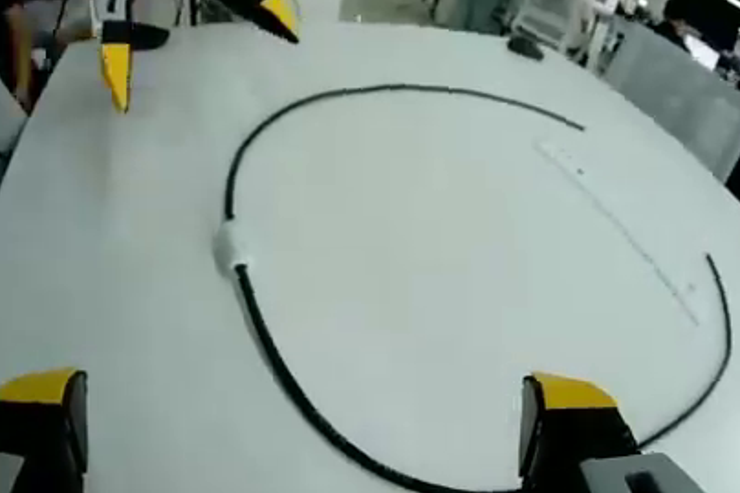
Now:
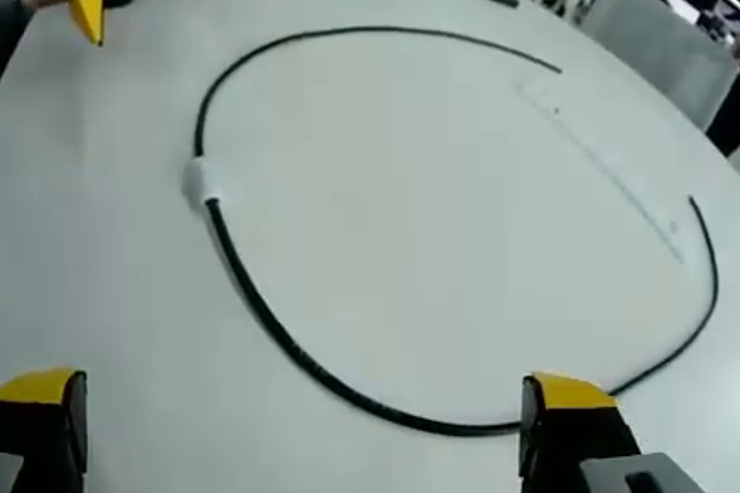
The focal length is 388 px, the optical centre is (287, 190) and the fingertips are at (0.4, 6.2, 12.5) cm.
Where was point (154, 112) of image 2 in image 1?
[184, 169]
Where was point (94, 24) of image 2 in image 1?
[120, 91]
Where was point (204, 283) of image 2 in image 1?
[229, 350]
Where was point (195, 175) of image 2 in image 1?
[224, 239]
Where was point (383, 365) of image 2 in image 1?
[402, 434]
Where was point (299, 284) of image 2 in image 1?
[324, 354]
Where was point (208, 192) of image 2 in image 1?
[237, 258]
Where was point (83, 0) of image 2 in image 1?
[110, 65]
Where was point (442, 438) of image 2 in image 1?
out of view
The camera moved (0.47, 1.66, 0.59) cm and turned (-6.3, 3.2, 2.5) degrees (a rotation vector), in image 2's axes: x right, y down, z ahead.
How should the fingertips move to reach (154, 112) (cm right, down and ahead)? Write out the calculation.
Match in image 1: (184, 169)
Lens distortion: too large to triangulate
Depth ≈ 30.1 cm
Right of the camera ≈ -10.9 cm
Down from the camera ≈ -6.3 cm
From the fingertips = (right, down, depth) − fingertips = (-10.9, -6.3, 30.1) − (0.4, 6.2, 12.5) = (-11.3, -12.5, 17.6) cm
Would closing now pinch that exact spot? no
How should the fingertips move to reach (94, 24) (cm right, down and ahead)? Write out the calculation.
Match in image 1: (120, 91)
Lens distortion: too large to triangulate
Depth ≈ 21.6 cm
Right of the camera ≈ -12.7 cm
Down from the camera ≈ -10.9 cm
From the fingertips = (right, down, depth) − fingertips = (-12.7, -10.9, 21.6) − (0.4, 6.2, 12.5) = (-13.1, -17.1, 9.1) cm
Would closing now pinch that exact spot? no
